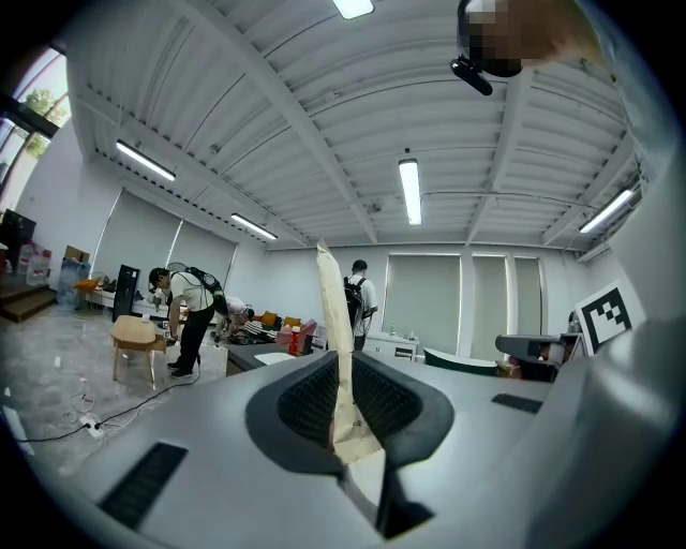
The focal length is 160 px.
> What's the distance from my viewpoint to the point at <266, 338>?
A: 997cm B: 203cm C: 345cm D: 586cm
C
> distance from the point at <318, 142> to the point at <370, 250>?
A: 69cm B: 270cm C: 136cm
B
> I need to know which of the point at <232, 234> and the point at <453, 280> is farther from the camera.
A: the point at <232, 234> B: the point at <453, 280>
A
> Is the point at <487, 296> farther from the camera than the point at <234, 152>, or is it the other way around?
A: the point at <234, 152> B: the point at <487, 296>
B
